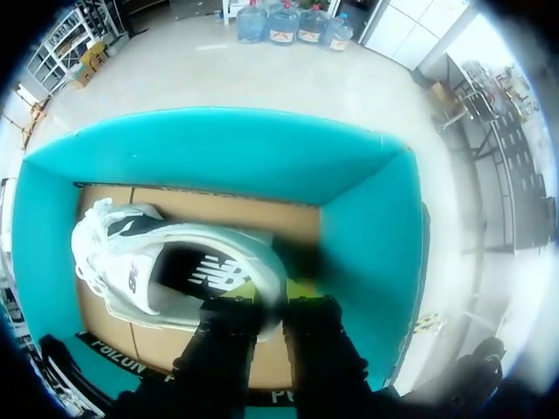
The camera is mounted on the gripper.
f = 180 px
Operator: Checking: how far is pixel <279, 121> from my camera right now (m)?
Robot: ~0.071m
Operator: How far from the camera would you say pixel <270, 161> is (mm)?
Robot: ~108mm
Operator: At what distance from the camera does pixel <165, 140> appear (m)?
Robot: ~0.085m
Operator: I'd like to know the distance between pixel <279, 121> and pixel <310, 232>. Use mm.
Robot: ~158mm
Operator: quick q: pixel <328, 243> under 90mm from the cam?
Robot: No
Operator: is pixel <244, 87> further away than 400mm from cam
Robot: No
